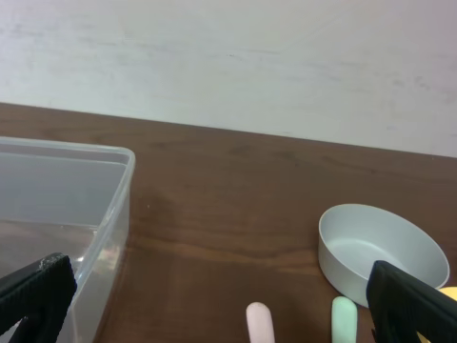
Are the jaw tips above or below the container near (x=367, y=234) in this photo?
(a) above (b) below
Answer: (b)
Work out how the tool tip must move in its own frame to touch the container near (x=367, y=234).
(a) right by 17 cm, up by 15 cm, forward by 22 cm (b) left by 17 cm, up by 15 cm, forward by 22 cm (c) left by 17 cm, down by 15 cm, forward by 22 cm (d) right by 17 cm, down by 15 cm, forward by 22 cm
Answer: (d)
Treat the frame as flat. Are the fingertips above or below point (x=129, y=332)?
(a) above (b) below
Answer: (a)
